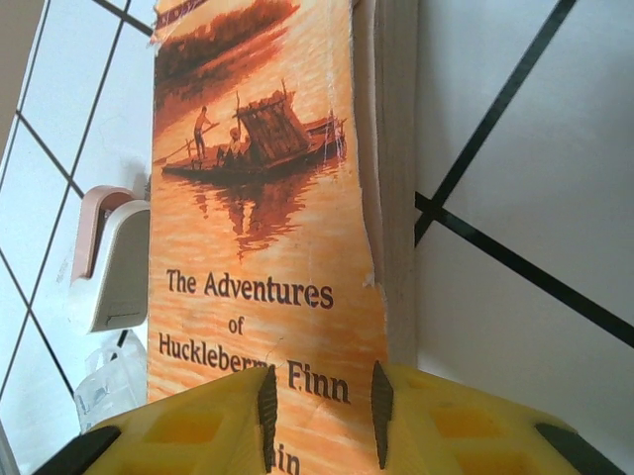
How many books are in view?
There is one book in view.
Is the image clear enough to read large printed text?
Yes, the large printed text is sharp enough to read, although the gripper hides some of it.
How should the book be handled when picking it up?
Grip it gently across its whole thickness, because the cover is worn and torn at the edges and could rip further.
distance from fingertips to the spot @ (114, 257)?
11.4cm
What lateral correction lines the TCP up with the book @ (258, 247)?
2.0cm left
Please estimate how far the book @ (258, 247) lies ahead of the gripper tips along its pointing axis.
3.8cm
